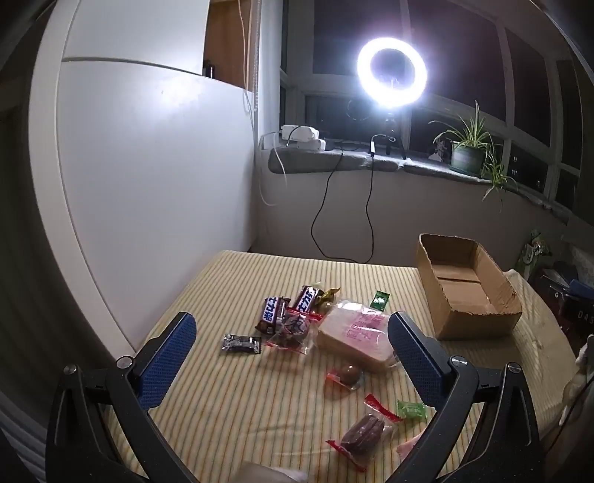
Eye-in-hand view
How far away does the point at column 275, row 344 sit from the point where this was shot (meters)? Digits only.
0.271
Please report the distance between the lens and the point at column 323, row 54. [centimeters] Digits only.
105.0
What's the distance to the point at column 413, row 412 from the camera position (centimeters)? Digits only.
18.2
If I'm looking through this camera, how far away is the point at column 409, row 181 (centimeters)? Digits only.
65.1
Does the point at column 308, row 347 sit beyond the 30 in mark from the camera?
nope
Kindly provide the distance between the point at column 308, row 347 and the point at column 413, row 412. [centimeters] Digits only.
16.6
